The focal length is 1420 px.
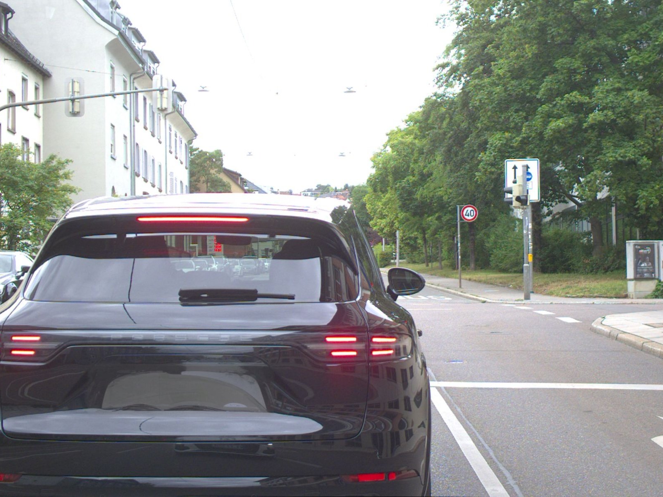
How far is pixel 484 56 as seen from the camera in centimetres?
5083

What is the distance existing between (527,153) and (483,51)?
8.83m

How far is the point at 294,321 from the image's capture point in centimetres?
543

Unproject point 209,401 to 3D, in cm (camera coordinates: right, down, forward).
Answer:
(-46, 57, 539)

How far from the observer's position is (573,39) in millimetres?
42067

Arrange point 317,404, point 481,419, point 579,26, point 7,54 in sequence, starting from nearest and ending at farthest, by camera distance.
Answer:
point 317,404 < point 481,419 < point 579,26 < point 7,54

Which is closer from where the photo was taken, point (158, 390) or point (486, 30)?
point (158, 390)

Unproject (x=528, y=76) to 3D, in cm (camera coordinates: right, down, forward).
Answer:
(624, -541, 4499)

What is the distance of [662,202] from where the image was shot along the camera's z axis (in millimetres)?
40297

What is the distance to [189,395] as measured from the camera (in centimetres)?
530

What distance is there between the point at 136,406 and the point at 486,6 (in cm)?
4238

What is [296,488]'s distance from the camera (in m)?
5.36

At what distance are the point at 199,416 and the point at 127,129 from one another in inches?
2649

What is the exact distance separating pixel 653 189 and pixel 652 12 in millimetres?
8655

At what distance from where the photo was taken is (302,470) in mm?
5304

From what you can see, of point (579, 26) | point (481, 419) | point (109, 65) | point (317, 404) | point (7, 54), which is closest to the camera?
point (317, 404)

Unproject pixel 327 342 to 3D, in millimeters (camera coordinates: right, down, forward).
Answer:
(-15, 351, 5344)

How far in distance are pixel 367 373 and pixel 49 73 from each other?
209 feet

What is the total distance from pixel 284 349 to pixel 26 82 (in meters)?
58.7

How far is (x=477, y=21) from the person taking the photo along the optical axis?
175 ft

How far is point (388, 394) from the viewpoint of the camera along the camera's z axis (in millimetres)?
5402

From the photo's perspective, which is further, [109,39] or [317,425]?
[109,39]
